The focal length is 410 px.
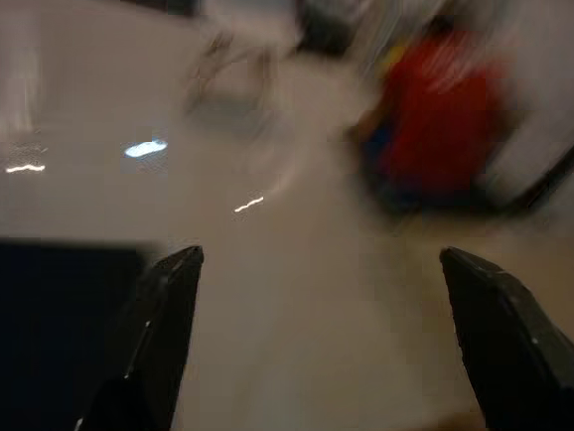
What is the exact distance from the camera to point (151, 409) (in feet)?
0.236

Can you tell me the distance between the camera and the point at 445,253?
10.9 centimetres

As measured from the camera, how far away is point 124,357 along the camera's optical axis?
69 mm

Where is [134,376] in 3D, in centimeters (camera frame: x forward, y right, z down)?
(6.8, -2.6, 2.7)

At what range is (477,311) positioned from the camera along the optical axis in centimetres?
8.8

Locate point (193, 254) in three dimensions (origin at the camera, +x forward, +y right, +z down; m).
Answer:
(0.104, -0.024, 0.010)

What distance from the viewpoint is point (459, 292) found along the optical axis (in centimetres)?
9.9

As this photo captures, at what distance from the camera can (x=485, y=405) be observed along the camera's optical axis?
8.3 cm

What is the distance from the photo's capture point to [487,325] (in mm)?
83

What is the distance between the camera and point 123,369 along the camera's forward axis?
0.067 metres

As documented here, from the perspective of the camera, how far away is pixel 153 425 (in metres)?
0.074

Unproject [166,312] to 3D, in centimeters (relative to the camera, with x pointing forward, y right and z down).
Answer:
(8.2, -2.5, 2.0)
